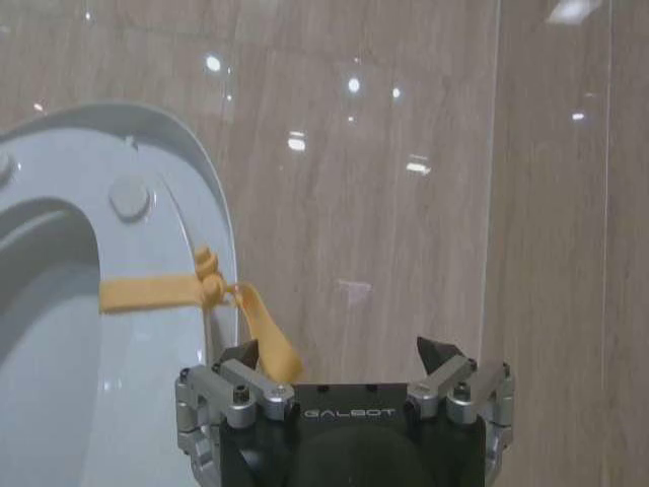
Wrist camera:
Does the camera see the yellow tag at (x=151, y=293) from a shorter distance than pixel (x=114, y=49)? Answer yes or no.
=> Yes
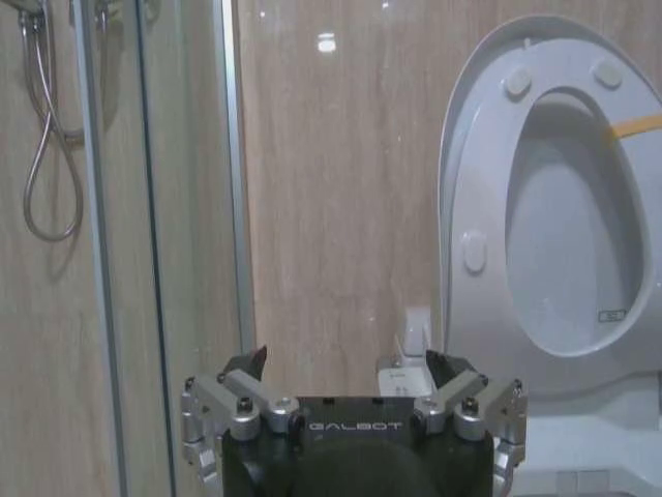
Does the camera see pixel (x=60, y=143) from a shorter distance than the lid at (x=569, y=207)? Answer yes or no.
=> No
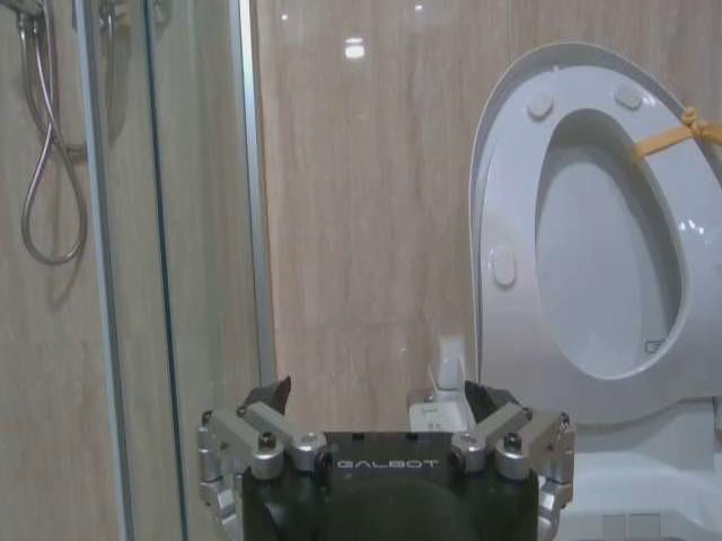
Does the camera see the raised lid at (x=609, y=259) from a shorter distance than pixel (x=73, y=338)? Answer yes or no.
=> Yes
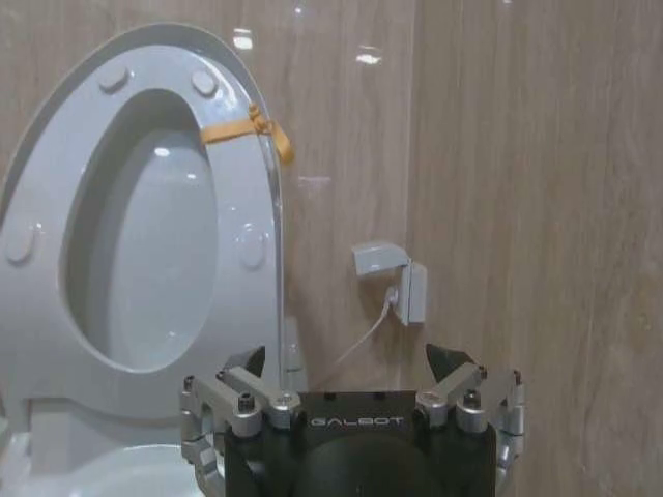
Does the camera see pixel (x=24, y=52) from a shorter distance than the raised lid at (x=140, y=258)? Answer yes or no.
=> No
